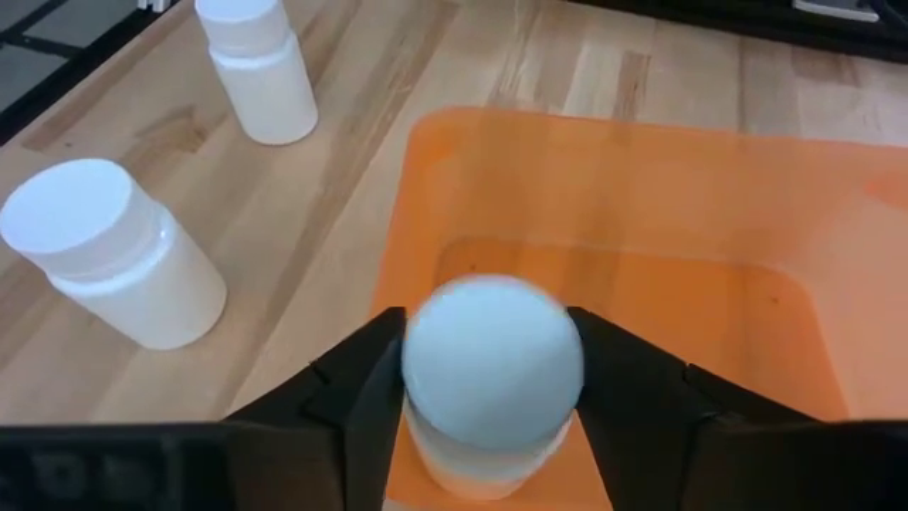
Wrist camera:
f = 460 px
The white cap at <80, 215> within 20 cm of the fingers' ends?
Yes

